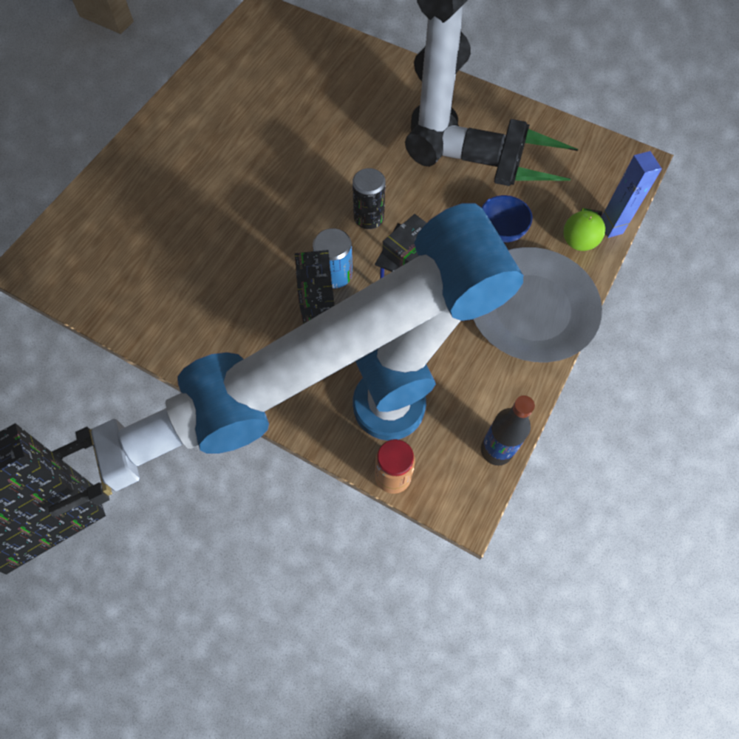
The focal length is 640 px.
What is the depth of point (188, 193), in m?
1.42
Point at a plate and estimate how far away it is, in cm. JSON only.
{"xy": [545, 310], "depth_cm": 129.5}
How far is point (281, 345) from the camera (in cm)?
88.1
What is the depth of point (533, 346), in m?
1.26
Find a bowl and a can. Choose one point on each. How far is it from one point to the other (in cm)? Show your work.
Bowl: at (508, 216), depth ~ 138.5 cm
Can: at (369, 198), depth ~ 128.2 cm
Gap in the image plane ~ 30.0 cm
Depth gap = 138.5 - 128.2 = 10.3 cm
Distance = sqrt(gap in the image plane**2 + depth gap**2) = sqrt(30.0**2 + 10.3**2) = 31.7 cm
